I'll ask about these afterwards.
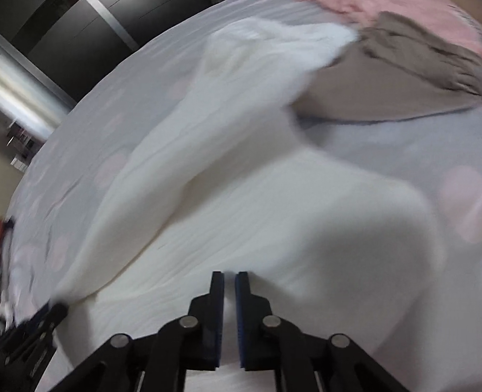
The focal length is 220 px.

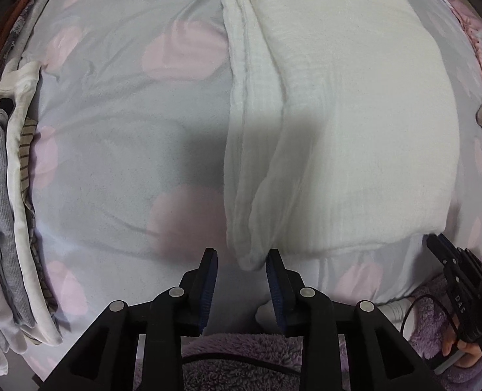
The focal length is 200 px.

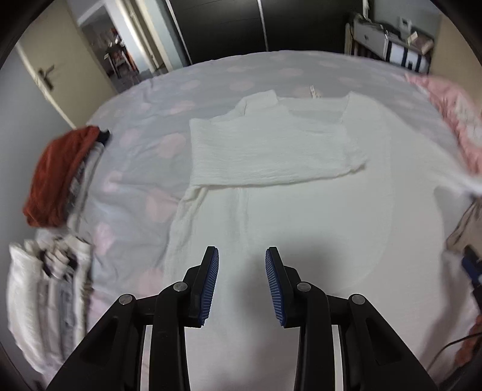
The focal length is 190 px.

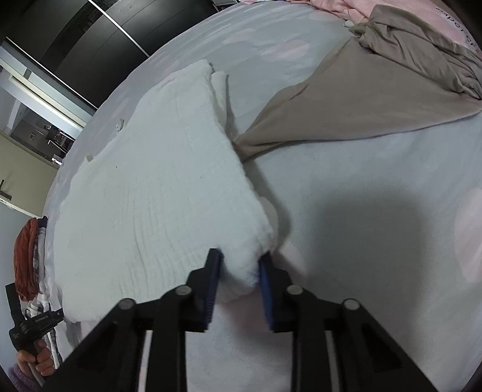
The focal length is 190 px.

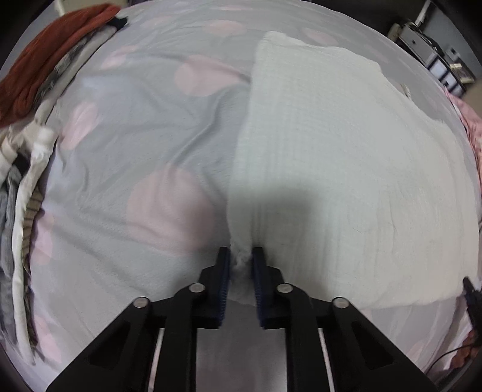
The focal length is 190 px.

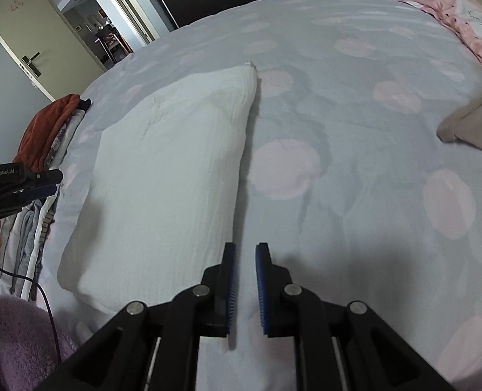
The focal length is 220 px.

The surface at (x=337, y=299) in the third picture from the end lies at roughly 92 millimetres from the camera.
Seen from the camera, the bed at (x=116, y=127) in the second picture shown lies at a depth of 137 millimetres.
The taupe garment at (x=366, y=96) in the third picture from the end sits 125 millimetres from the camera.
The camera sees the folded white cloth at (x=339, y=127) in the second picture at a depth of 132 millimetres.
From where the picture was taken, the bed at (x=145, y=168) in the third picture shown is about 355 millimetres away.
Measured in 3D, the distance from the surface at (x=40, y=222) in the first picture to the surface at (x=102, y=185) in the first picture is 289 millimetres.
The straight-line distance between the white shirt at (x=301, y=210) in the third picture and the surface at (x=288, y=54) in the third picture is 660 millimetres.
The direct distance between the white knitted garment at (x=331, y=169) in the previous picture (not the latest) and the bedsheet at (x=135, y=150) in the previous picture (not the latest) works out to 163 millimetres.
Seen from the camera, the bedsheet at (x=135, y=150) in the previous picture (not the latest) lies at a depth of 134 millimetres.
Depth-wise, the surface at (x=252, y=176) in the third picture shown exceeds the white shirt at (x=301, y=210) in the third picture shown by 39 millimetres.
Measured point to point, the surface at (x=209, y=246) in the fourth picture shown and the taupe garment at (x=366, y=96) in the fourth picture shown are 178 millimetres apart.
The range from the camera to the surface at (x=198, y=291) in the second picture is 77 millimetres.
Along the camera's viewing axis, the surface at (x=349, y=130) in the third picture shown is 310 millimetres out.
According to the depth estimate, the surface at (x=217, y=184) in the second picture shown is 160 millimetres from the camera.
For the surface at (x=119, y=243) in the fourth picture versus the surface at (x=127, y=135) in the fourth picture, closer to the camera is the surface at (x=119, y=243) in the fourth picture.
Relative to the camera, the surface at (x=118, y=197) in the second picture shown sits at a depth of 144 millimetres.
